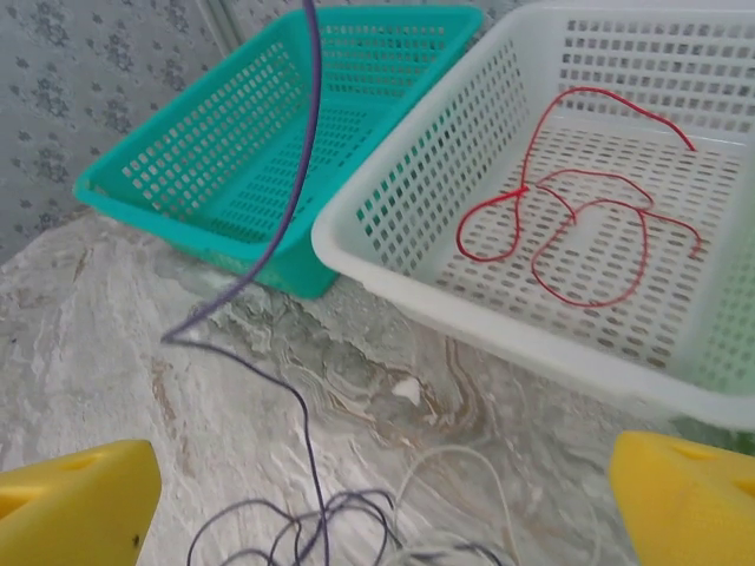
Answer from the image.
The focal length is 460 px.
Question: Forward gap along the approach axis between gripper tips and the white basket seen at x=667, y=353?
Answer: ~178 mm

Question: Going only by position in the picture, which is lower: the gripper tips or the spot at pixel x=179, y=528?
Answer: the spot at pixel x=179, y=528

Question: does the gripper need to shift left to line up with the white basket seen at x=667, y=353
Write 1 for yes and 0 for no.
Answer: 0

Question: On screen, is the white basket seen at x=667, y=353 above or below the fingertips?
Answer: above

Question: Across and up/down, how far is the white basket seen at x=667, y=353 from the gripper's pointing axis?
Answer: 186 mm to the right; 95 mm down

